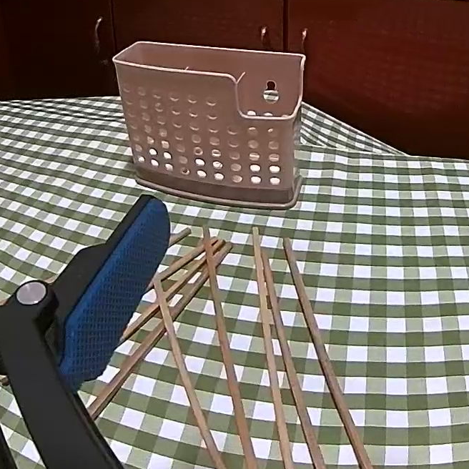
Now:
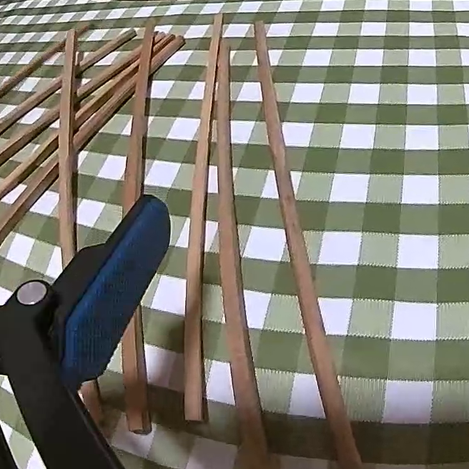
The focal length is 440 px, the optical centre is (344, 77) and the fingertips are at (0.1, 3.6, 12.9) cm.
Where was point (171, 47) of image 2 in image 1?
[224, 250]
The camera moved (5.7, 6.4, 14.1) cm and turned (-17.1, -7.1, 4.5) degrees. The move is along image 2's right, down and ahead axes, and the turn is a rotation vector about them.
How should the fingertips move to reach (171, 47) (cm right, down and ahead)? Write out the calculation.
Match in image 1: (224, 250)
Lens distortion: noticeable, but triangulation still works here
Corrected for the turn = (224, 250) rotated by (17.1, 7.1, -4.5) degrees = (295, 114)
Parallax in x = 295 - 171 = 124 px
Pixels from centre = 295 - 344 = -49 px
Depth = (focal length * move right - pixels from centre * move ahead) / parallax = (440 * 5.7 - (-49) * 14.1) / 124 = (2508 - (-690.9)) / 124 = 3198.9 / 124 = 25.8 cm
Right of the camera ~ -10.7 cm
Down from the camera ~ -1.9 cm
Offset = (right, down, depth) - fingertips = (-10.7, -1.9, 25.8) - (0.1, 3.6, 12.9) = (-10.8, -5.5, 12.9) cm
Between the fingers? no
